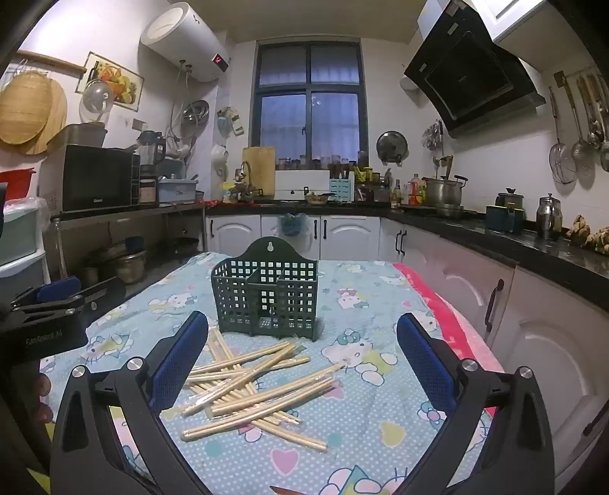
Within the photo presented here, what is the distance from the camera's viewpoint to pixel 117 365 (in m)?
0.241

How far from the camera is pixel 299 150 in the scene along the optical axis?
2.112m

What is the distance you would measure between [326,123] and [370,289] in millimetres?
1994

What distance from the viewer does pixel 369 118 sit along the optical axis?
186.4cm

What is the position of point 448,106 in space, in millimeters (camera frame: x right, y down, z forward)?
(924, -912, 1052)

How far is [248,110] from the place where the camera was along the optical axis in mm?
1935

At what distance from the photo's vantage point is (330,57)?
6.146 feet

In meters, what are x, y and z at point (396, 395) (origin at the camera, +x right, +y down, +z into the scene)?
(0.117, 0.181, 0.234)

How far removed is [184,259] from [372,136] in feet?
6.119

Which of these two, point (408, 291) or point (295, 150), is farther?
point (295, 150)

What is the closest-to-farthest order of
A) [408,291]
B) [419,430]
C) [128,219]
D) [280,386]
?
[419,430], [280,386], [408,291], [128,219]

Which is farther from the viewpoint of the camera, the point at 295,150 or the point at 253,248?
the point at 295,150

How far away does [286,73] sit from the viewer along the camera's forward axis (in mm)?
1961

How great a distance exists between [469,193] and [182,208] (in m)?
1.819

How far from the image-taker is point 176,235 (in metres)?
1.632

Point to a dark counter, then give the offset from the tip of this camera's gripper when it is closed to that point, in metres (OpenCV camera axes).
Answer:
(495, 236), offset (0.427, -0.067, 0.259)

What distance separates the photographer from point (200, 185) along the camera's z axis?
71.29 inches

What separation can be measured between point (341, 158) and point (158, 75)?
1.778 m
